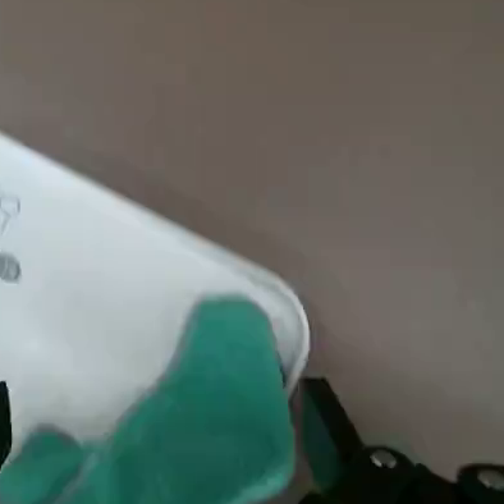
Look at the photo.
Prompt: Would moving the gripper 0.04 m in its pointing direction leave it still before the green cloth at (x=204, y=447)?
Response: yes

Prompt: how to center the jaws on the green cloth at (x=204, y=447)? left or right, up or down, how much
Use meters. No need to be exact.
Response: 0.02 m to the right and 0.07 m down

